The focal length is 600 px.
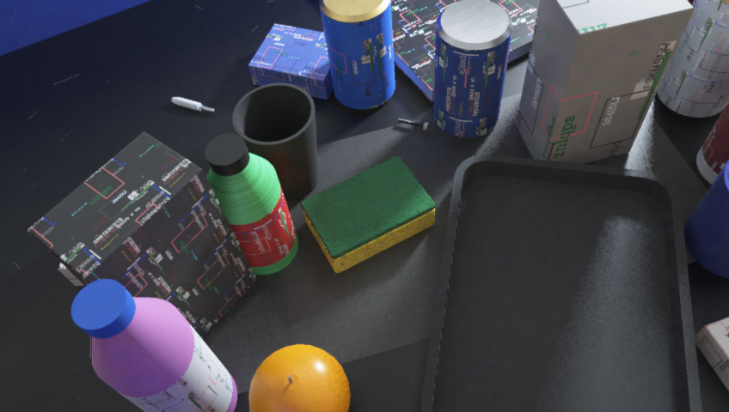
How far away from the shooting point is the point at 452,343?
0.48m

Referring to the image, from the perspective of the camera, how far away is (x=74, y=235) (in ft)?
1.24

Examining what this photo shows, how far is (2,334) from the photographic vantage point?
0.52 m

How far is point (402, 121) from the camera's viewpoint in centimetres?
61.6

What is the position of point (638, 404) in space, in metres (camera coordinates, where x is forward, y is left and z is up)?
(0.446, -0.203, -0.147)

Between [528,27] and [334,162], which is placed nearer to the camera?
[334,162]

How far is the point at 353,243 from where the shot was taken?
1.669 ft

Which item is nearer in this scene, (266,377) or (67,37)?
(266,377)

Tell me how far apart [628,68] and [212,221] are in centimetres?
34.4

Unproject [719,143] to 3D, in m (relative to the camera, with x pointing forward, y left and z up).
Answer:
(0.524, -0.309, 0.054)

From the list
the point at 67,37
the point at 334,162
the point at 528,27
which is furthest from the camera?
the point at 67,37

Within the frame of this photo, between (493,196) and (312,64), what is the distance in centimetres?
23.9

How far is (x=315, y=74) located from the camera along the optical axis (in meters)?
0.63

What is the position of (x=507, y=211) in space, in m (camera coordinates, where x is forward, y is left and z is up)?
(0.549, -0.130, -0.005)

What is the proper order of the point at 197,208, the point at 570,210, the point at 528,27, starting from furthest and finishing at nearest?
1. the point at 528,27
2. the point at 570,210
3. the point at 197,208

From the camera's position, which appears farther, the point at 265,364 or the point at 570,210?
the point at 570,210

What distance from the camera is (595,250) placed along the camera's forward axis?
1.705 ft

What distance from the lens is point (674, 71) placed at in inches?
22.53

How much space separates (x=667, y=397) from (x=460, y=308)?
0.541 ft

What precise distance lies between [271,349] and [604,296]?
278 millimetres

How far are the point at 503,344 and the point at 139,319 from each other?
27.9cm

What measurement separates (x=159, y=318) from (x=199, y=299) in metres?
0.12

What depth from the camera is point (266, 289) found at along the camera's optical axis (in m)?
0.53
